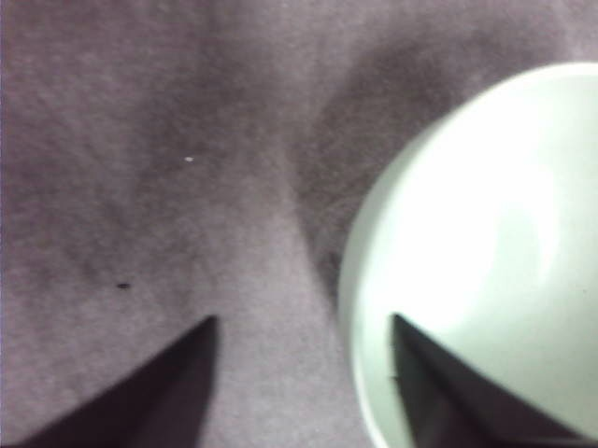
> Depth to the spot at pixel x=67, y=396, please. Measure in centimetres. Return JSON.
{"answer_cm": 14.2}
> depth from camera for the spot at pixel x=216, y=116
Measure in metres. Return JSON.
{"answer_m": 0.143}
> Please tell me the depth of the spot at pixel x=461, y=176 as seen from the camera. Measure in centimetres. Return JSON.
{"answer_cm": 15.9}
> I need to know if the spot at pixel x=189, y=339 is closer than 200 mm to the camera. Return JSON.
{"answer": true}
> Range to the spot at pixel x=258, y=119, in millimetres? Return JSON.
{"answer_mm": 147}
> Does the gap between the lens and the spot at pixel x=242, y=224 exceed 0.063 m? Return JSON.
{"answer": true}
